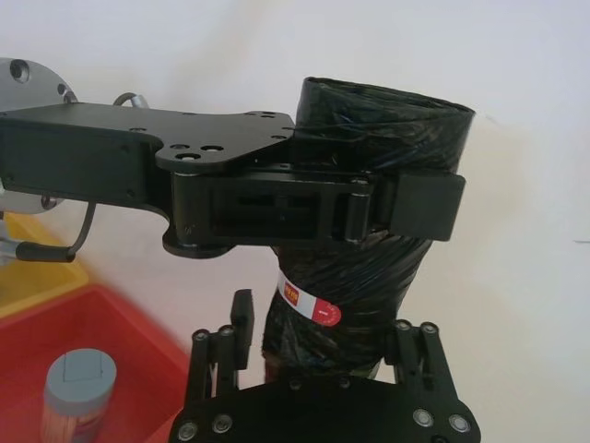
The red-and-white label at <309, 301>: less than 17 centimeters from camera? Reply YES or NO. YES
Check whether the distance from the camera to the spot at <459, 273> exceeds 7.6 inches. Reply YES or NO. YES
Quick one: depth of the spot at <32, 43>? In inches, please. approximately 14.8 inches
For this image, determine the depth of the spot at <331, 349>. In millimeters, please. approximately 132 millimeters
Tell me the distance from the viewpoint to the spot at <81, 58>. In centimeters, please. approximately 35.5 centimeters
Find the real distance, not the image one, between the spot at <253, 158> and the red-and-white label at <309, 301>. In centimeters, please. approximately 6.3 centimeters
